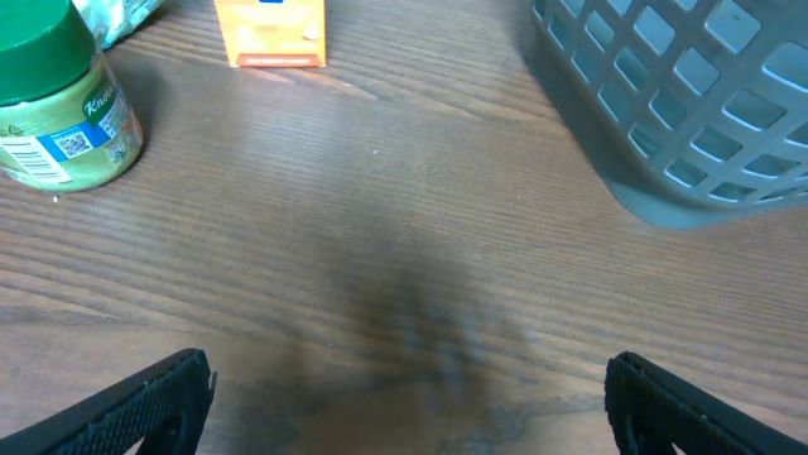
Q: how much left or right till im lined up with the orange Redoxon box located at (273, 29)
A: About 8.9 centimeters left.
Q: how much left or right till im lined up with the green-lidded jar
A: About 15.8 centimeters left.
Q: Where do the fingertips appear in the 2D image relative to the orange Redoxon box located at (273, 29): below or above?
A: The fingertips appear below the orange Redoxon box located at (273, 29) in the 2D image.
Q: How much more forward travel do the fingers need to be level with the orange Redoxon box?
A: Around 23.0 centimeters forward.
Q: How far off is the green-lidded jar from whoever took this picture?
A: Depth: 19.1 centimeters.
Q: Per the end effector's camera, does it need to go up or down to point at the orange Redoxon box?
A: Shift up, then it points at the orange Redoxon box.
